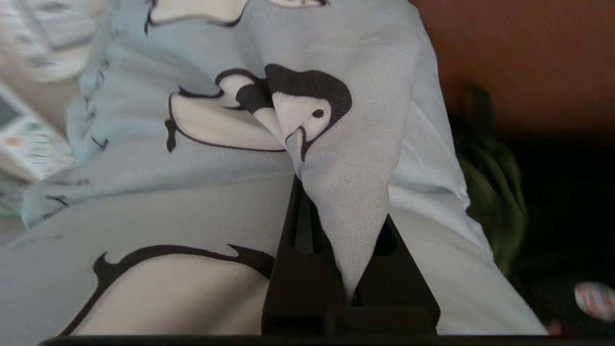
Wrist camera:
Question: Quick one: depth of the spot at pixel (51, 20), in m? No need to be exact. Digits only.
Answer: 0.40

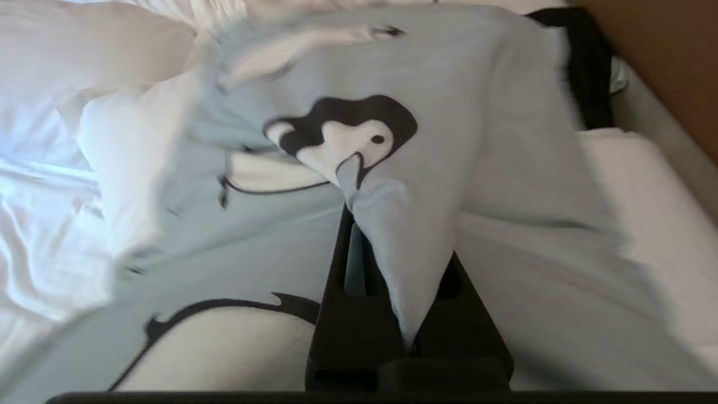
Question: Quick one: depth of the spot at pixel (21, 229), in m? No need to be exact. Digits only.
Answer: 0.65

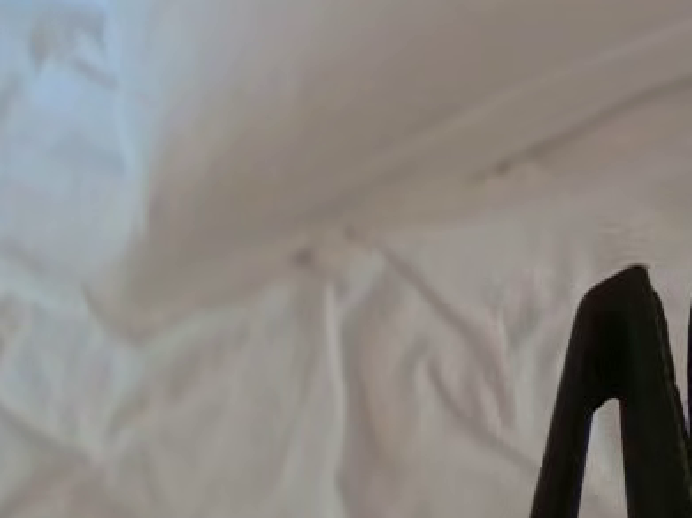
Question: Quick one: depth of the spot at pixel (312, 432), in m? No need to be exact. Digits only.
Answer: 0.64

